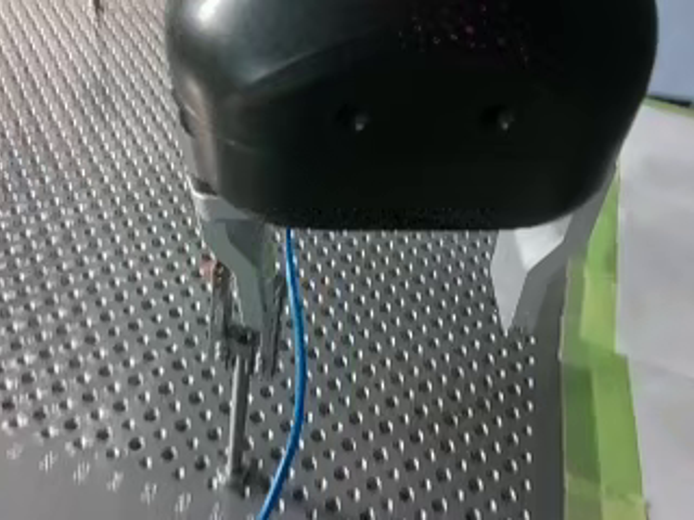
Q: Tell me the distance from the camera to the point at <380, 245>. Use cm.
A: 54.1
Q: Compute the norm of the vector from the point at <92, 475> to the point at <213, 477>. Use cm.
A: 6.7
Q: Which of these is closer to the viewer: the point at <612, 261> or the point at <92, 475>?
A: point at <92, 475>
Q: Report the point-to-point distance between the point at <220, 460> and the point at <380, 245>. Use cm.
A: 22.8
